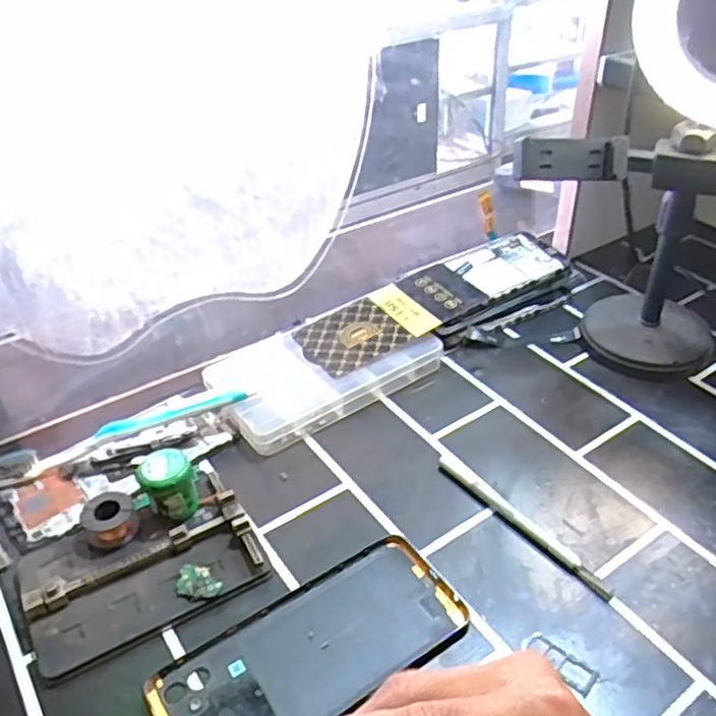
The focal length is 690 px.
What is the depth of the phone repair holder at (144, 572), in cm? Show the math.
Edges: (27, 627), (249, 516)
True span across the view: about 14.7 cm
Apparent span = sqrt((249 - 27)^2 + (627 - 516)^2) = 248 px
Depth = focal length * true span / apparent span = 690 * 14.7 / 248 = 40.9 cm
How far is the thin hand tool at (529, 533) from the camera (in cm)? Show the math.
Edges: (439, 458), (613, 595)
True span across the view: about 14.1 cm
Apparent span = sqrt((613 - 439)^2 + (595 - 458)^2) = 221 px
Depth = focal length * true span / apparent span = 690 * 14.1 / 221 = 44.0 cm
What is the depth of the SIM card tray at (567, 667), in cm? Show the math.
Edges: (527, 638), (593, 688)
True span across the view: about 4.4 cm
Apparent span = sqrt((593 - 527)^2 + (688 - 638)^2) = 83 px
Depth = focal length * true span / apparent span = 690 * 4.4 / 83 = 36.6 cm
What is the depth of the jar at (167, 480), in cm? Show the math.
Edges: (174, 447), (174, 521)
True span across the view: about 4.6 cm
Apparent span = 521 - 447 = 74 px
Depth = focal length * true span / apparent span = 690 * 4.6 / 74 = 42.9 cm
